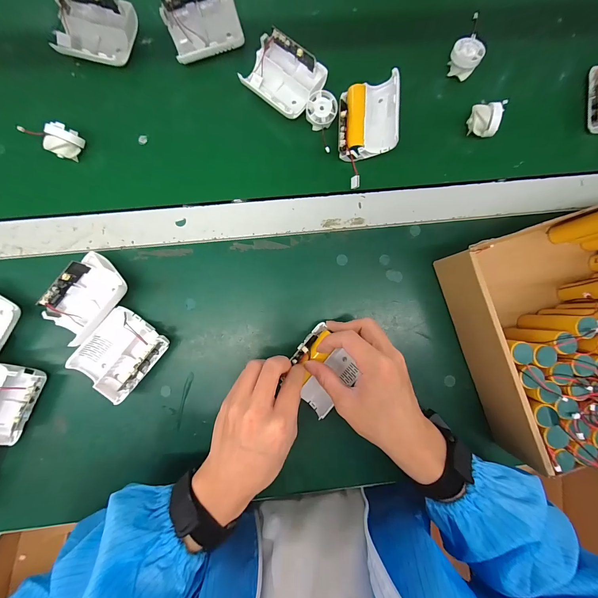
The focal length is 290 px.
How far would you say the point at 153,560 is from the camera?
0.22m

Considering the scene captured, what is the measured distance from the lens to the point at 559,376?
0.28 meters

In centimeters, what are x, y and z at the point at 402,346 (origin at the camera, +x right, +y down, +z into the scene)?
(12.4, 5.7, 34.3)

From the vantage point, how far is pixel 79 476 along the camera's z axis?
31.8 centimetres

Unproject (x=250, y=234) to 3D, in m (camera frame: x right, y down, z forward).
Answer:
(-0.057, -0.075, 0.336)

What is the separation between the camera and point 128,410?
0.32m

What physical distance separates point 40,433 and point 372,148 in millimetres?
490

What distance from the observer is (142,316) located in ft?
1.05

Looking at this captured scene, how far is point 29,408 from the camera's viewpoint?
0.30 m

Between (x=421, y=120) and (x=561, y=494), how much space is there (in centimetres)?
80.9

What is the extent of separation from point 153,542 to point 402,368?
0.789ft

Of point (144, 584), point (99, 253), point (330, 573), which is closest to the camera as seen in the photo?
point (144, 584)

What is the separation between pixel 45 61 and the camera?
336 millimetres

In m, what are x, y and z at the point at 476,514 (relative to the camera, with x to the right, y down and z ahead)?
(0.146, 0.178, 0.237)

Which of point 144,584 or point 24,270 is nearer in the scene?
point 144,584

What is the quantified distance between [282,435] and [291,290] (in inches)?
6.57

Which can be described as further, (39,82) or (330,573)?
(39,82)

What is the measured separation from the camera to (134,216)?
0.33 metres

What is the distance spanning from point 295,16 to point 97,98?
259 millimetres

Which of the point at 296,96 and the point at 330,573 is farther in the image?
the point at 296,96

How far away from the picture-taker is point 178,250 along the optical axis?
334mm

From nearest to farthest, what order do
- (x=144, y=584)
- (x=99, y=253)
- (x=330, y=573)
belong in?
(x=144, y=584) < (x=330, y=573) < (x=99, y=253)

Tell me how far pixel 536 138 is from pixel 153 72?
0.48 meters
